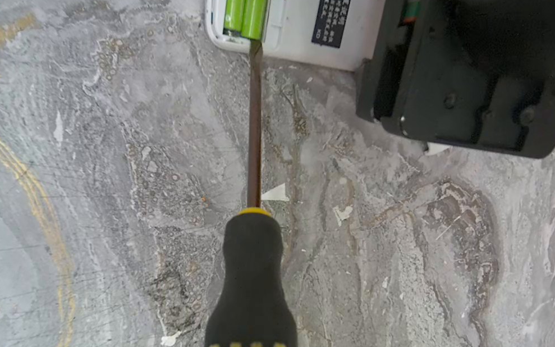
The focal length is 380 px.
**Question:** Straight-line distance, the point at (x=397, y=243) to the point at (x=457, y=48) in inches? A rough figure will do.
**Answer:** ~6 inches

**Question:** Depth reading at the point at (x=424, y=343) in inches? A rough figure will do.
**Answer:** ~11 inches

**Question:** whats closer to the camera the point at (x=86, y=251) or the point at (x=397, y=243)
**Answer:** the point at (x=86, y=251)

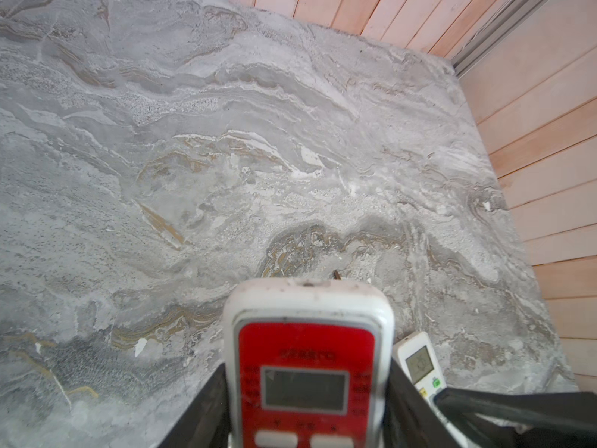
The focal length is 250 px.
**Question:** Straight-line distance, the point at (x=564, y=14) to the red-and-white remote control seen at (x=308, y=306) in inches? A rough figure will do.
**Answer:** ~27 inches

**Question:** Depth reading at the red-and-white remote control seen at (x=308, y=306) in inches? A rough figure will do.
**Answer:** ~3 inches

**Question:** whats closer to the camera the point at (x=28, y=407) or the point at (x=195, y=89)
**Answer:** the point at (x=28, y=407)

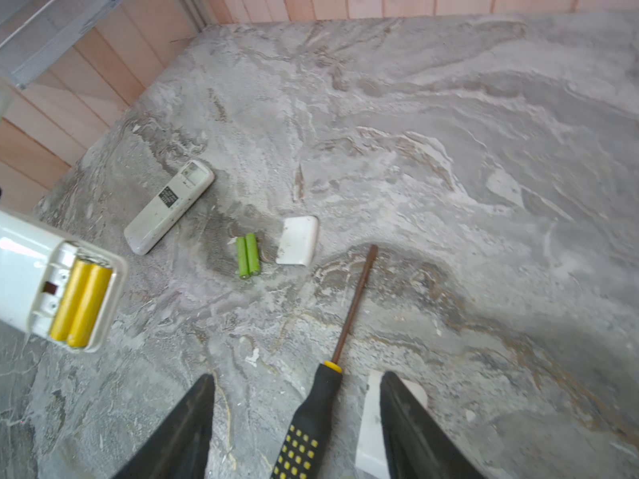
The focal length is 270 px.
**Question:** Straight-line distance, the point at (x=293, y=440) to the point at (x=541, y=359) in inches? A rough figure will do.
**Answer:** ~6 inches

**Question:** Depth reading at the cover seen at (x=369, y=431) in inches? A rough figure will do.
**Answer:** ~7 inches

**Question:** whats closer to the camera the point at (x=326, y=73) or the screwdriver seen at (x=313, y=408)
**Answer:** the screwdriver seen at (x=313, y=408)

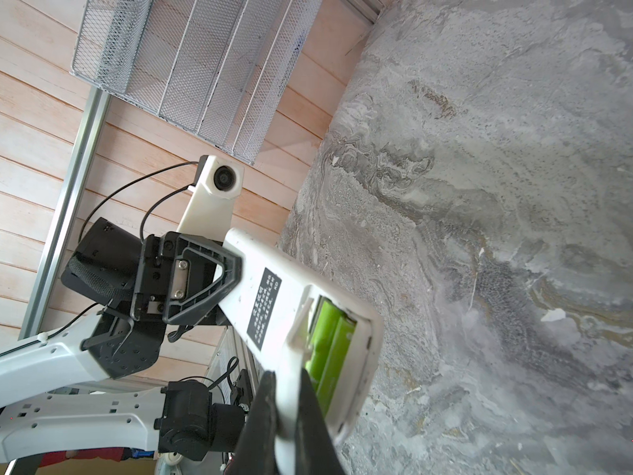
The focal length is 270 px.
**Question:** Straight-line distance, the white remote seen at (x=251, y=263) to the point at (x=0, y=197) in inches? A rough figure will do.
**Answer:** ~26 inches

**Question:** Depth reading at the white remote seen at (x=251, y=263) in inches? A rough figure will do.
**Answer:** ~6 inches

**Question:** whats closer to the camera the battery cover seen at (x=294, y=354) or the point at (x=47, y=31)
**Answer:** the battery cover seen at (x=294, y=354)

